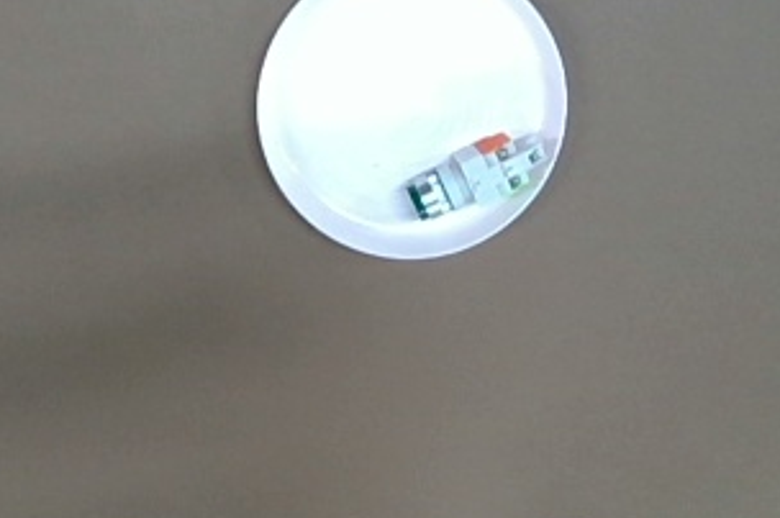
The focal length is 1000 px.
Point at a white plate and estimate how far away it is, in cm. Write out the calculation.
Position in the image: (414, 55)
Edge pixels: (257, 105), (565, 105)
Size in pixels = 565 - 257 = 308 px
Real size: about 18.5 cm
Distance from the camera = focal length * real size / size in pixels = 1000 * 18.5 / 308 = 60.1 cm
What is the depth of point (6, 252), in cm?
62.8
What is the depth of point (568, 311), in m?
0.634
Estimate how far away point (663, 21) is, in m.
0.598
